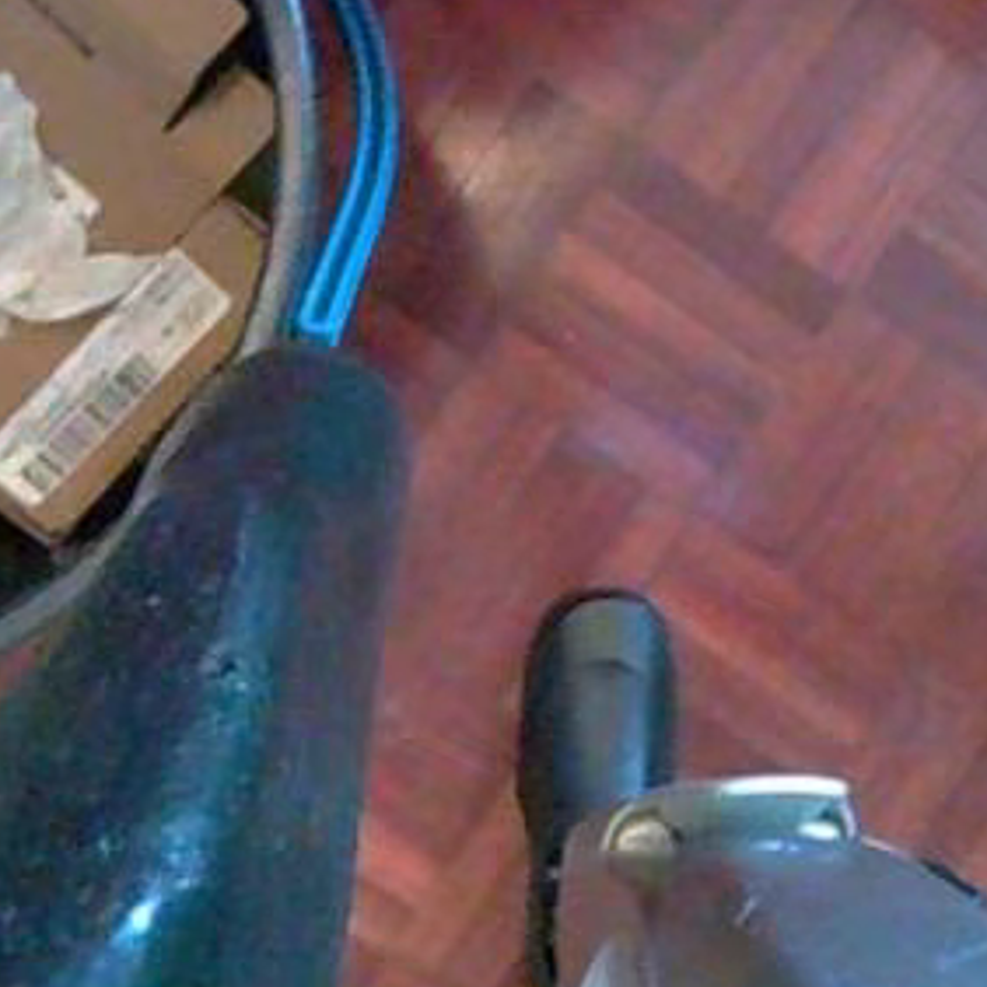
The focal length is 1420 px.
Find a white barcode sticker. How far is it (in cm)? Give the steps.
Pixel: (176, 302)
Edges: (1, 488), (203, 274)
Size in the image = √((203 - 1)² + (488 - 274)²) = 294 px
Real size ≈ 9.2 cm
Depth = focal length · real size / size in the image = 1420 · 9.2 / 294 = 44.4 cm
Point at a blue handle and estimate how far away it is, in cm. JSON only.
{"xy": [355, 225], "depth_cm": 37.0}
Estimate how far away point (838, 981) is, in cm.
20.3
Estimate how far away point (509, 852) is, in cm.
63.0
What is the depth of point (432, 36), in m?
0.630
